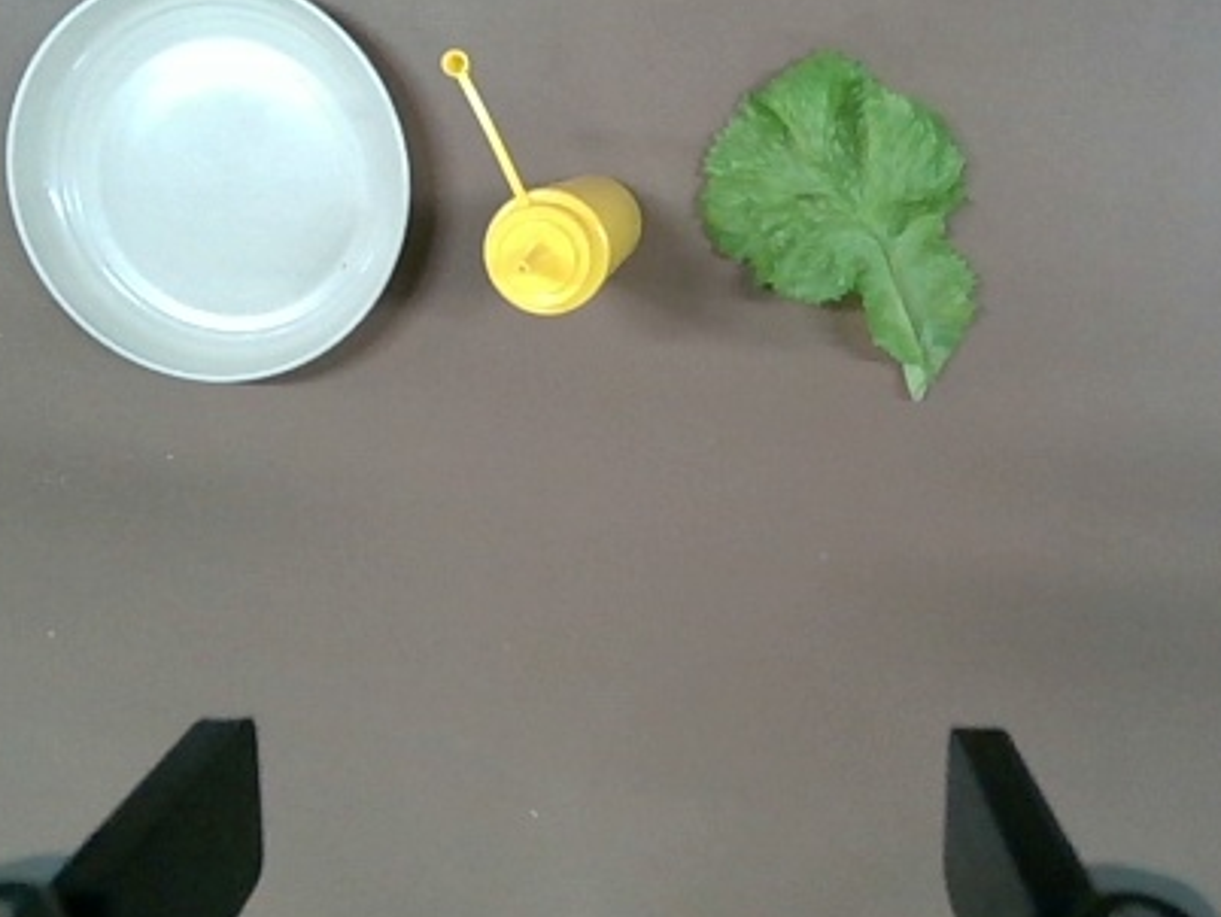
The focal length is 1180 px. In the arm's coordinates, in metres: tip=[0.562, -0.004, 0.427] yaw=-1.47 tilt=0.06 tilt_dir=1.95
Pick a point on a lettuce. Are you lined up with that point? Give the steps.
Lettuce: at (855, 201)
Spot straight below the gripper: (709, 333)
Gap right in the image: about 0.071 m
Gap up in the image: about 0.065 m
Image right, in the arm's axes = (cos(yaw), sin(yaw)) = (cos(-1.47), sin(-1.47)) = (0.101, -0.995)
Image up, in the arm's axes = (-sin(yaw), cos(yaw)) = (0.995, 0.101)
Move = gap right * image right + gap up * image up = 0.071 * (0.101, -0.995) + 0.065 * (0.995, 0.101) = (0.072, -0.064) m
New position = tip + move = (0.562, -0.004) + (0.072, -0.064) = (0.634, -0.068) m
Length of the move = sqrt(0.072^2 + (-0.064)^2) = 0.096 m
Lined up (within 0.02 m)? 0.096 >= 0.02, so no
